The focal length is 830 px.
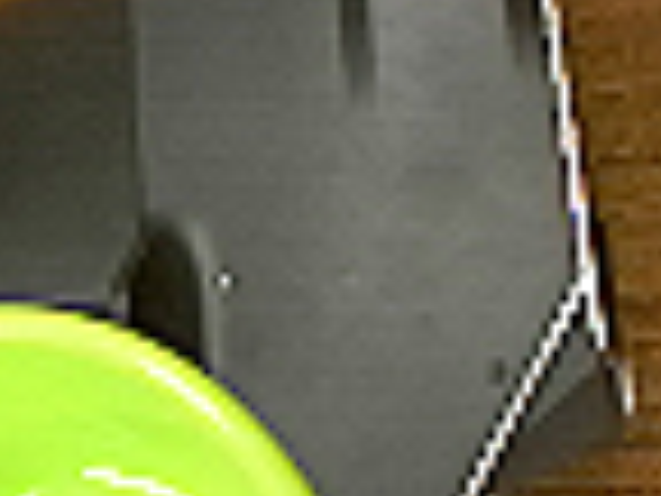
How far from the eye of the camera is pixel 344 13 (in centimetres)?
46.4

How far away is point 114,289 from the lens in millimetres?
425

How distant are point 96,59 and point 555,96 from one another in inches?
11.40

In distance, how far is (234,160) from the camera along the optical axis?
1.516 feet

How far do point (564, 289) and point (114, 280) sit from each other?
0.728ft

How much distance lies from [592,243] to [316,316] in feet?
0.449

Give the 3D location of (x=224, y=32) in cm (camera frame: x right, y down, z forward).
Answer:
(-6.1, -12.3, 48.0)

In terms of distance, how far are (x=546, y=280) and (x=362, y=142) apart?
0.116m

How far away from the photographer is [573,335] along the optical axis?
409 millimetres

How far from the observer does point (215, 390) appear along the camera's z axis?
13.3cm

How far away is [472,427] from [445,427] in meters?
0.013

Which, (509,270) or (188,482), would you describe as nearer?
(188,482)

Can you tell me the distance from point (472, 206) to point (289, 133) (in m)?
0.105

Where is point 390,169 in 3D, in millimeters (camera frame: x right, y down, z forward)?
(29, -40, 441)

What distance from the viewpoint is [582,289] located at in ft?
1.342

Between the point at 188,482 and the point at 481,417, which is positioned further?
the point at 481,417

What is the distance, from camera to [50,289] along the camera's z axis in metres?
0.506

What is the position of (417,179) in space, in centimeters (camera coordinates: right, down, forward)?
(4.2, -3.4, 43.7)

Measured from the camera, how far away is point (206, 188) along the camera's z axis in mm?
462

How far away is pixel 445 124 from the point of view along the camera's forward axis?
43.9 cm

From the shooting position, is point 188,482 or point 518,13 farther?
point 518,13
